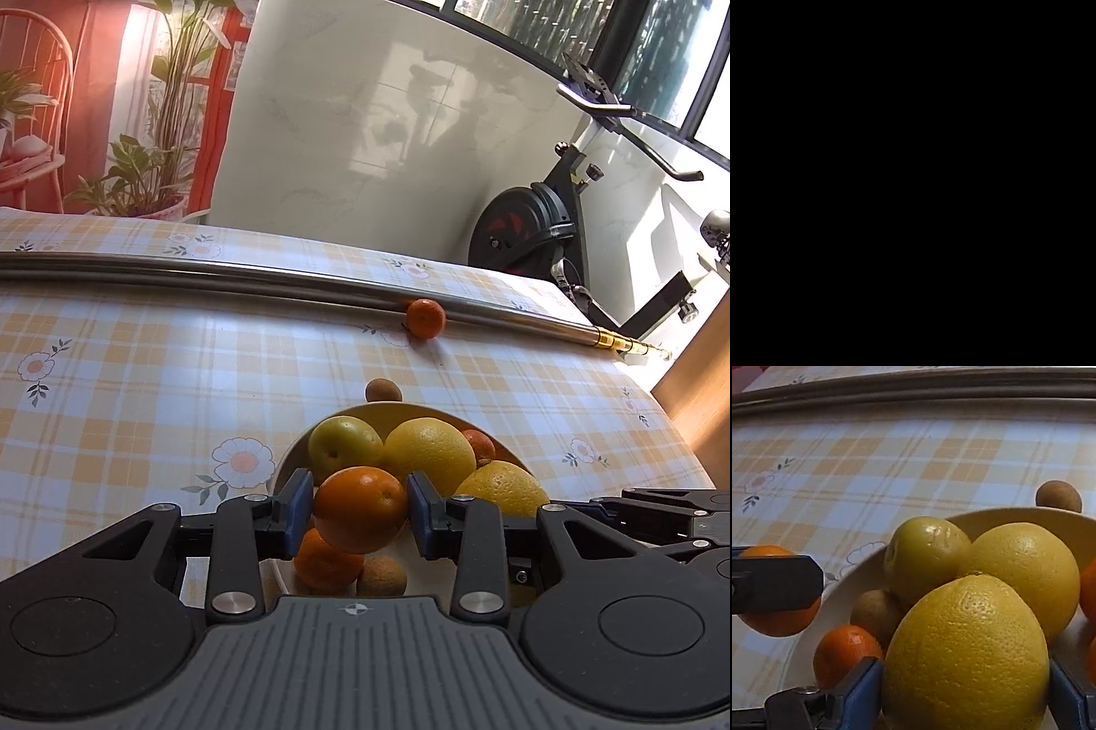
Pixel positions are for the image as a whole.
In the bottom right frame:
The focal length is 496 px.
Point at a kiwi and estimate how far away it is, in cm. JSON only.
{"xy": [1059, 495], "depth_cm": 27.9}
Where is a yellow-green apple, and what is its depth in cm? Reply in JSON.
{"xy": [926, 556], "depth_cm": 23.6}
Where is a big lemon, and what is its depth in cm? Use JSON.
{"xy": [966, 676], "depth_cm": 11.7}
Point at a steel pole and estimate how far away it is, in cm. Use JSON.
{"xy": [988, 381], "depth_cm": 39.0}
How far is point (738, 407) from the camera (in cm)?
51.9
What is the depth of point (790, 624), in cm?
17.2
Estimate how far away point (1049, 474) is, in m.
0.325
